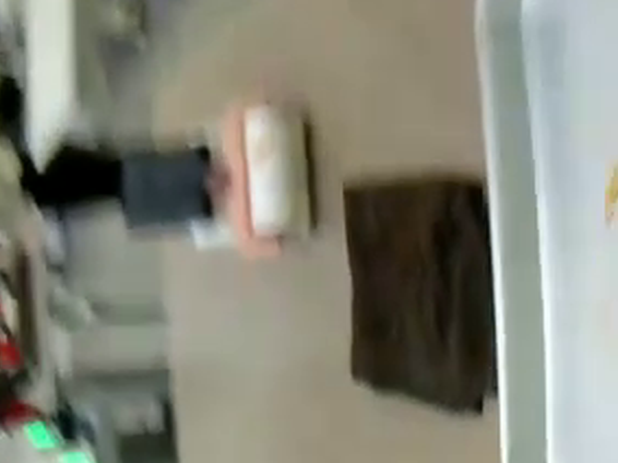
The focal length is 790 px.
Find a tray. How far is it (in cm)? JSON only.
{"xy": [518, 289], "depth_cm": 46.0}
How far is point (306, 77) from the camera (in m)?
0.721
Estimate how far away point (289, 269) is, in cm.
78.2
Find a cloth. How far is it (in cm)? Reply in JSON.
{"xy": [420, 289], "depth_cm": 56.4}
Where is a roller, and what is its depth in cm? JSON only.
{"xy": [267, 169], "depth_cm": 72.5}
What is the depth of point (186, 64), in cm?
102.0
